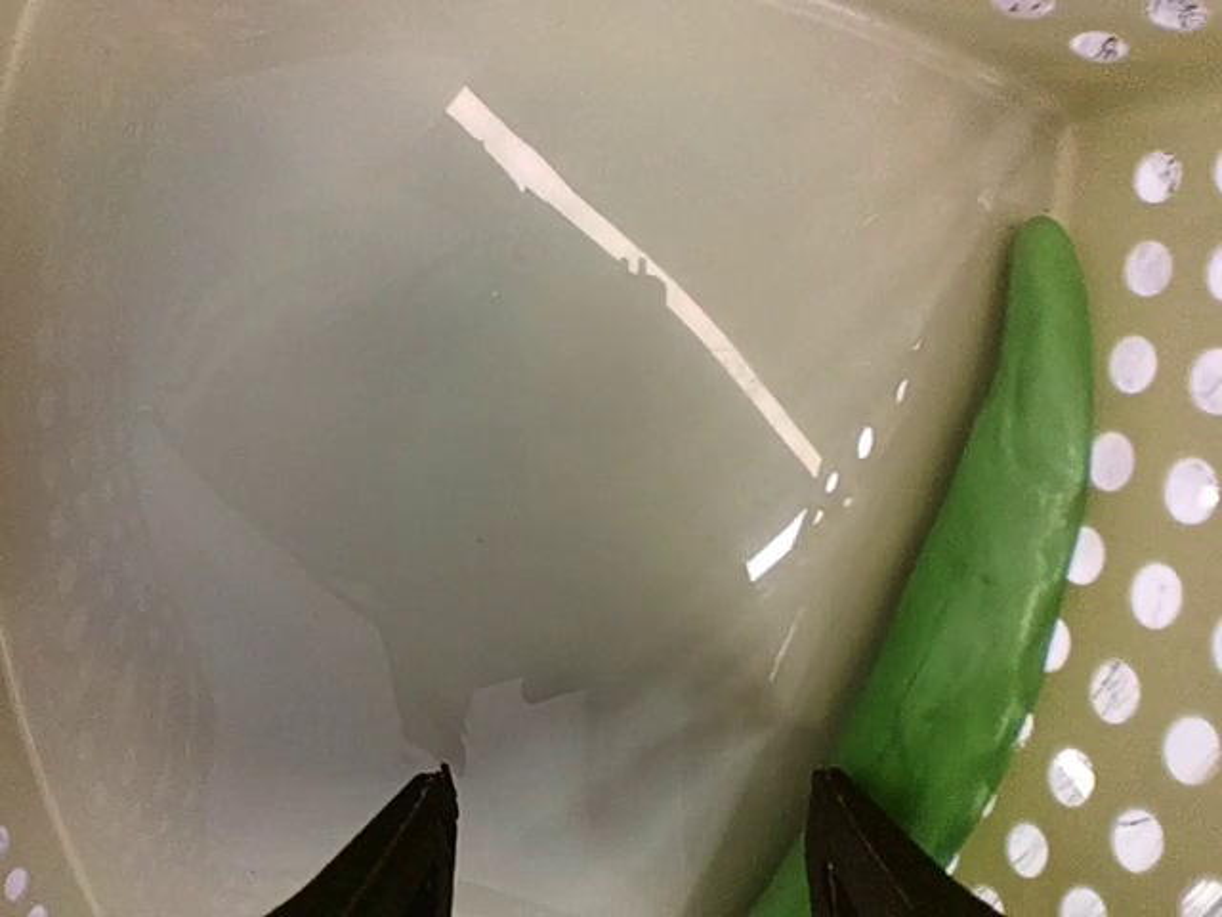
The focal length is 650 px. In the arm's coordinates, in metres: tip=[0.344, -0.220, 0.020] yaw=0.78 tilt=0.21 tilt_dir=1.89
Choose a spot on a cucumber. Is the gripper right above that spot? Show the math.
Cucumber: at (957, 677)
Spot straight below the gripper: (622, 763)
Offset right in the image ~ 0.047 m
Offset up in the image ~ 0.025 m
Image right, in the arm's axes = (cos(yaw), sin(yaw)) = (cos(0.78), sin(0.78)) = (0.711, 0.703)
Image up, in the arm's axes = (-sin(yaw), cos(yaw)) = (-0.703, 0.711)
Move = offset right * image right + offset up * image up = 0.047 * (0.711, 0.703) + 0.025 * (-0.703, 0.711) = (0.016, 0.051) m
Target = tip + move = (0.344, -0.220) + (0.016, 0.051) = (0.360, -0.169) m
Length of the move = sqrt(0.016**2 + 0.051**2) = 0.053 m
Lined up (within 0.02 m)? 0.053 >= 0.02, so no
